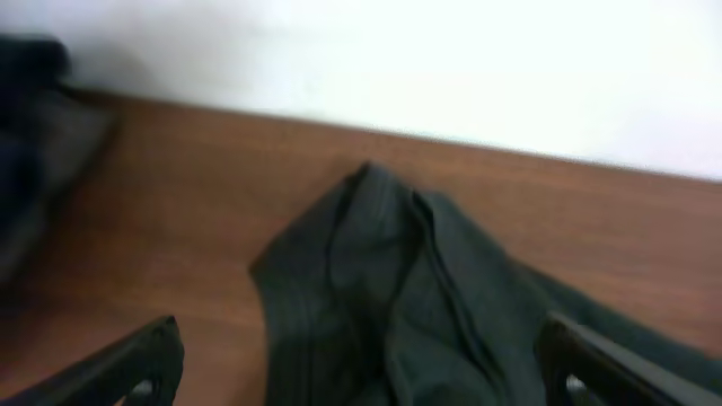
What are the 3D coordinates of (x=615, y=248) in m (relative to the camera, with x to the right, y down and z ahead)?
(0.165, 0.029, 0.237)

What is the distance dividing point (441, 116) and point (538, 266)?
0.387 ft

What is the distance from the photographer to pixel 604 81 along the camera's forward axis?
0.219 metres

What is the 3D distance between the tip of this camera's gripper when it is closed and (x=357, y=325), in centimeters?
10.5

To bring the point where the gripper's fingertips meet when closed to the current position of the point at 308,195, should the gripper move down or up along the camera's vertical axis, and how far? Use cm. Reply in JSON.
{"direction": "up", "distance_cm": 3.9}

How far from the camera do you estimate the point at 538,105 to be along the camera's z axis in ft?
0.785

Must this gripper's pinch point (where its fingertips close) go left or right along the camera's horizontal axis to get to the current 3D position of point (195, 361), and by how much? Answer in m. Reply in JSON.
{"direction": "left", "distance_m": 0.086}

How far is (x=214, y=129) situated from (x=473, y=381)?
9.04 inches

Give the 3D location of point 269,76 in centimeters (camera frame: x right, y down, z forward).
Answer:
(-6.3, -8.6, 24.7)

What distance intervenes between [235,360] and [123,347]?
131 mm

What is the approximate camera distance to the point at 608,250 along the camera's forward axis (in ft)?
0.772

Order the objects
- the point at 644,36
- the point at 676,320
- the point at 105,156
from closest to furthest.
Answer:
the point at 644,36 → the point at 676,320 → the point at 105,156

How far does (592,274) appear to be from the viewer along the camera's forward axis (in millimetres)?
227

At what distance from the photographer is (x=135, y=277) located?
0.210m

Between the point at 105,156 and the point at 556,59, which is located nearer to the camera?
the point at 556,59

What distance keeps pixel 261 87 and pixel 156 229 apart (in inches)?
4.58

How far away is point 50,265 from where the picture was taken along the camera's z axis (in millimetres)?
210

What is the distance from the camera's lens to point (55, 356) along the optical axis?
18.8cm

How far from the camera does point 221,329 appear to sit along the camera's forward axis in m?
0.199

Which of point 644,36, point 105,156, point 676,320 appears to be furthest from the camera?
point 105,156

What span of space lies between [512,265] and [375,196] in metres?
0.086

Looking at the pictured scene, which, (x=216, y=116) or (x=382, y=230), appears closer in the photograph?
(x=382, y=230)

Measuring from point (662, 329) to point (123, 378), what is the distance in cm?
26.7

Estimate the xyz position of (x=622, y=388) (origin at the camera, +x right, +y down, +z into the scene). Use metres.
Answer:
(0.047, 0.033, 0.065)

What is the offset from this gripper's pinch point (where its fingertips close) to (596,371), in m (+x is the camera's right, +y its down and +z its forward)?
(0.047, 0.000, -0.024)

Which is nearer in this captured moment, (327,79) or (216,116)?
(327,79)

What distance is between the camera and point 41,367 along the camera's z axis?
7.29 inches
